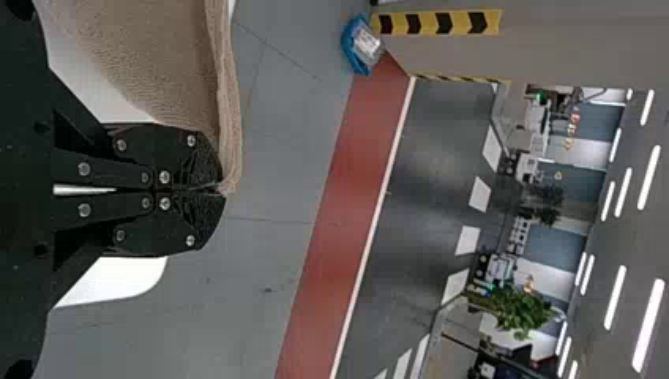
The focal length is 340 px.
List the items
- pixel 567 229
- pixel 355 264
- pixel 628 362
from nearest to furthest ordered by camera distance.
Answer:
pixel 355 264 → pixel 628 362 → pixel 567 229

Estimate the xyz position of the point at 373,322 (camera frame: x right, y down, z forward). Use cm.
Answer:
(34.7, 140.0, 354.6)

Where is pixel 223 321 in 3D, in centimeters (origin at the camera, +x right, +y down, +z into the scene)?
(-59.6, 68.3, 174.7)

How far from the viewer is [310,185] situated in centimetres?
210.5

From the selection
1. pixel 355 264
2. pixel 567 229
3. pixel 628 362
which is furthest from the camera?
pixel 567 229

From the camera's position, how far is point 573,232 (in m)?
11.327

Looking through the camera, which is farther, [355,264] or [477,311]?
[477,311]

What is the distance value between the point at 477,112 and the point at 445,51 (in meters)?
3.291

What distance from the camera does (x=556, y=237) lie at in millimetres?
11550

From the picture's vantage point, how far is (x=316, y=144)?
6.774 ft

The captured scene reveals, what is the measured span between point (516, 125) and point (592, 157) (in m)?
5.457

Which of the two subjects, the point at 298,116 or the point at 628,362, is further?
the point at 628,362

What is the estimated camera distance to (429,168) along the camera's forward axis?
13.060 feet

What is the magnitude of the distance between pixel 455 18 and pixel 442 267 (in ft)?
14.414

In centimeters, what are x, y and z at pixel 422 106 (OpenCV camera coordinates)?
(80.8, -79.8, 335.8)

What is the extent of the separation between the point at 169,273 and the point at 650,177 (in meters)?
8.392

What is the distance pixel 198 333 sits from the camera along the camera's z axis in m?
1.625

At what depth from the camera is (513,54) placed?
206.9 cm

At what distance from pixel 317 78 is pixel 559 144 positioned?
39.817 ft

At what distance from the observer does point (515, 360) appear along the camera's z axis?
5.367m

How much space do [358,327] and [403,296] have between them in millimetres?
1117

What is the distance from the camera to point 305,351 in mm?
2514

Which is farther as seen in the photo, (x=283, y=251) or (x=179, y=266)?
(x=283, y=251)
